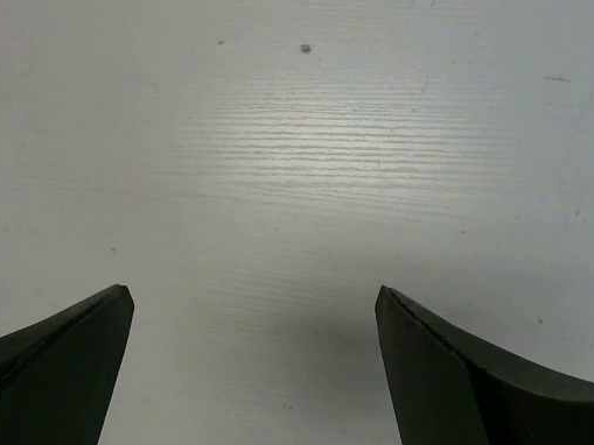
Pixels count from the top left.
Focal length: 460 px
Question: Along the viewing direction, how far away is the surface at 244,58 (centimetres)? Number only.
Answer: 29.6

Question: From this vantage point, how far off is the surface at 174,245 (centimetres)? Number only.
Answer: 30.7

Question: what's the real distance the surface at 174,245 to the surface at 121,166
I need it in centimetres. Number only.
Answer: 6.6

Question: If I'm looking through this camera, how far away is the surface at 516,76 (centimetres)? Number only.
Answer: 27.1

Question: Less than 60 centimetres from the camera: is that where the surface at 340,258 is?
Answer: Yep

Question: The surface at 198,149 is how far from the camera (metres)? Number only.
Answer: 0.302

